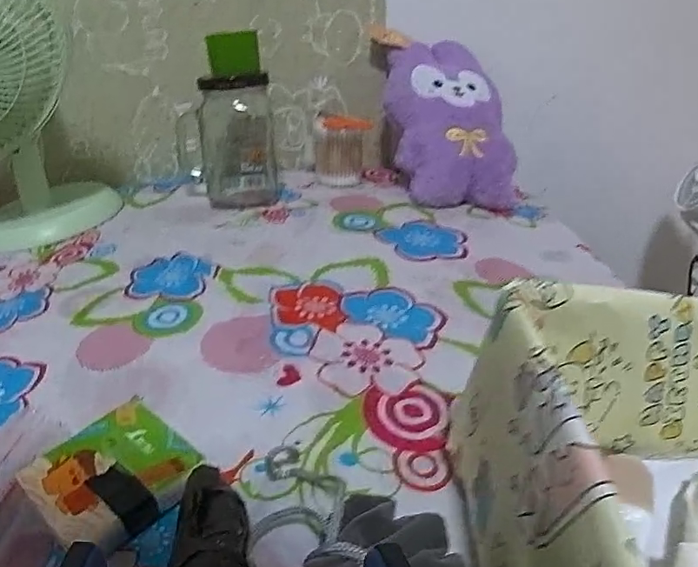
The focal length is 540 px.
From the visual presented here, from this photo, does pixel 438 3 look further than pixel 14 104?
Yes

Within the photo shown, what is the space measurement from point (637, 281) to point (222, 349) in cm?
75.2

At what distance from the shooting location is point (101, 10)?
54.7 centimetres

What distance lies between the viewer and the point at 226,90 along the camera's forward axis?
49.1cm

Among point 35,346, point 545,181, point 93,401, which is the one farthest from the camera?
point 545,181

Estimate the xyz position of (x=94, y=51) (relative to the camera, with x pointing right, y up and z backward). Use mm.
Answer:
(-287, 305, -568)

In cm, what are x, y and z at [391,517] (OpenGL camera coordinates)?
(1.7, -8.2, -17.9)

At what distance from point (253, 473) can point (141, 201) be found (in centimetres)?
44.5

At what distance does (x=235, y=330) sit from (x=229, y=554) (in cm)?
20.2

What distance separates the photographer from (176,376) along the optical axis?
29.4 centimetres

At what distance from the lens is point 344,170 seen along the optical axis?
0.610m

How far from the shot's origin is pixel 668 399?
0.212m

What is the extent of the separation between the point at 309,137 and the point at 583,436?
59.2 centimetres

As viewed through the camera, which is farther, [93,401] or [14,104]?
[14,104]

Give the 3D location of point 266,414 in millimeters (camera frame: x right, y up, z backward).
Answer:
(-42, -67, -268)

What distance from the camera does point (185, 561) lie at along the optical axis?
142 millimetres

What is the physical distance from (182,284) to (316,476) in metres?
0.217

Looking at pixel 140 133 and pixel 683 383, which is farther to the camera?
pixel 140 133

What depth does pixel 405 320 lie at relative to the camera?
354 millimetres

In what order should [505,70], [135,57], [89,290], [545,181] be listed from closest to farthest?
[89,290], [135,57], [505,70], [545,181]

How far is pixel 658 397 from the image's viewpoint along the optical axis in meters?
0.211

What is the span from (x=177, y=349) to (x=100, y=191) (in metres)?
0.339

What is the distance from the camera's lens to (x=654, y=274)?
2.656ft
